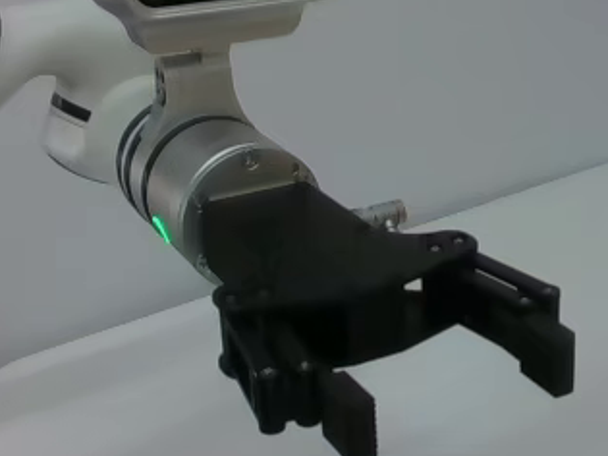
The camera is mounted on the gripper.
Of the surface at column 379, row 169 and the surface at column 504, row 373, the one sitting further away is the surface at column 379, row 169.
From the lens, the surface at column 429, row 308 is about 39.5 centimeters away.
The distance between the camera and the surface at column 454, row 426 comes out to 59.8 centimeters.
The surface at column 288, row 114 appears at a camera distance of 91.9 centimeters.
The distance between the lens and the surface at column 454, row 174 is 96.6 centimeters.
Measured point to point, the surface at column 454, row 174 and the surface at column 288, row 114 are 15.2 centimeters apart.
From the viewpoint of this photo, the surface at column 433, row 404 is 63.0 centimeters away.
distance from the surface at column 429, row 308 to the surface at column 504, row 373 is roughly 26.4 centimeters
